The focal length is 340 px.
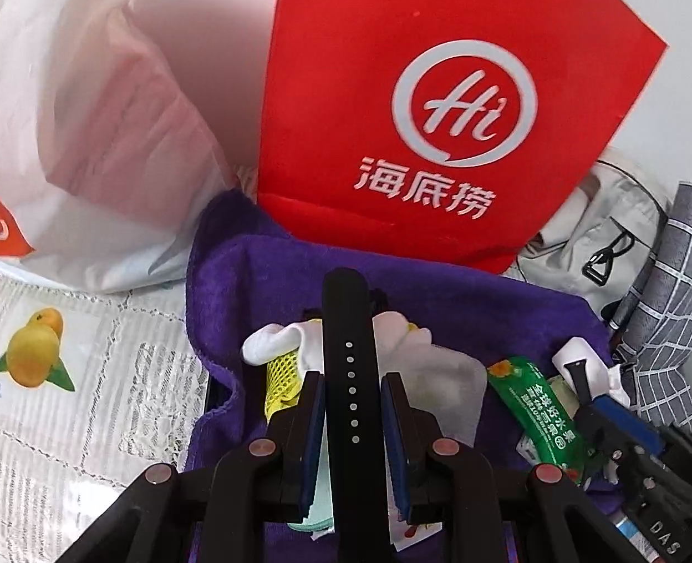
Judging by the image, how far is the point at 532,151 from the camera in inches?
7.28

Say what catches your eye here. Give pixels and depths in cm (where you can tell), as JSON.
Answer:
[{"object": "black strap", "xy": [350, 382], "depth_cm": 11.9}, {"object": "red bag", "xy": [413, 77], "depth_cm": 15.5}, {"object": "white plastic bag", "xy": [52, 105]}, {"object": "counter", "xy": [52, 410]}, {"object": "green packet", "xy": [540, 410], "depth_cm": 21.5}]

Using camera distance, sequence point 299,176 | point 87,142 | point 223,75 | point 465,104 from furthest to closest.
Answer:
1. point 223,75
2. point 299,176
3. point 465,104
4. point 87,142

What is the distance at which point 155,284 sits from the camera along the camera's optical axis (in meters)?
0.227

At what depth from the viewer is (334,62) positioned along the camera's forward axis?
0.152m

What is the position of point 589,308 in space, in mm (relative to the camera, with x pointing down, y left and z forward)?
(25, -244, 278)

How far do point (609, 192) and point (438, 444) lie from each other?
28.5cm

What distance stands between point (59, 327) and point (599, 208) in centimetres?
45.5

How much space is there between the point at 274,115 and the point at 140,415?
0.660ft

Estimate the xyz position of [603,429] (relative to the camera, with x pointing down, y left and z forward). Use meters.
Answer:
(0.080, -0.143, 0.136)

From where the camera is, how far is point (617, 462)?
12.0 centimetres

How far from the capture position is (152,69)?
128mm

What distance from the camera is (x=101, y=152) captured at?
0.385ft

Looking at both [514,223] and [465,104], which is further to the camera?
[514,223]

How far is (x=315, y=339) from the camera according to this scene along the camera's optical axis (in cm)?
15.8

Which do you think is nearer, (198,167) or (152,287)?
(198,167)

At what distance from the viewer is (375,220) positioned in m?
0.245

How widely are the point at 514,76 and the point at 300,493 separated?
20.7 centimetres
